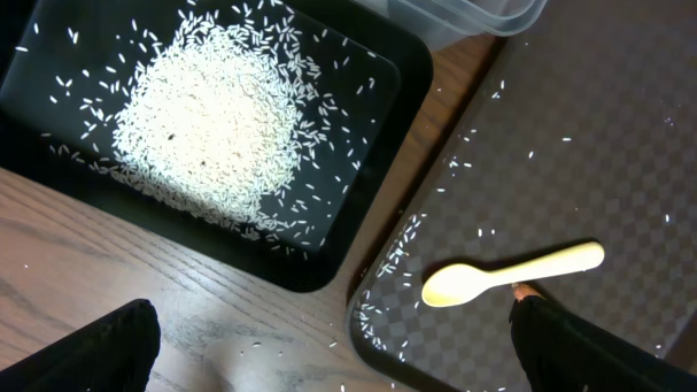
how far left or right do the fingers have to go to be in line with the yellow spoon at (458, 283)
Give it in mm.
Right 102 mm.
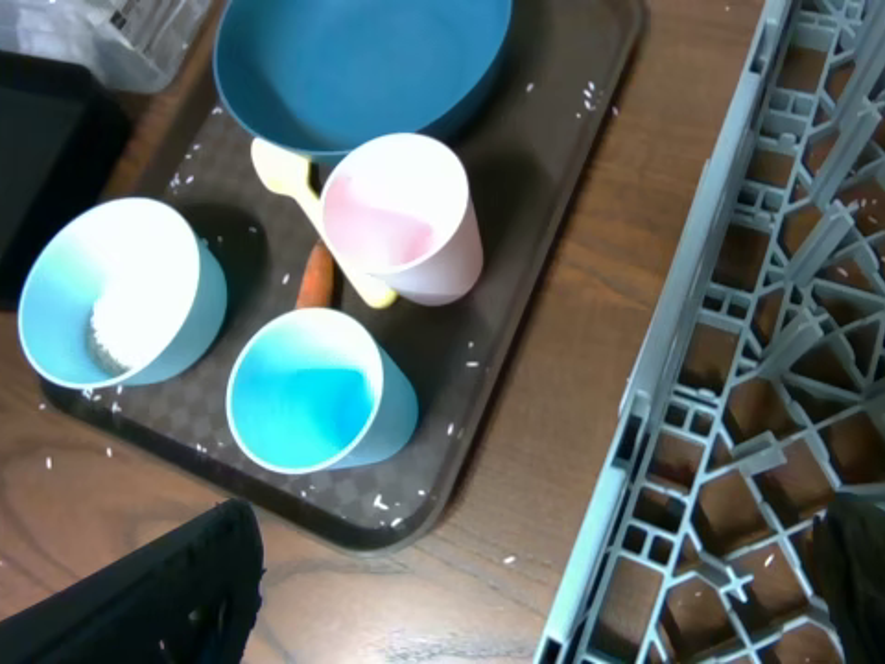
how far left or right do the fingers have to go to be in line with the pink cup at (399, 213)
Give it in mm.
Left 75 mm.
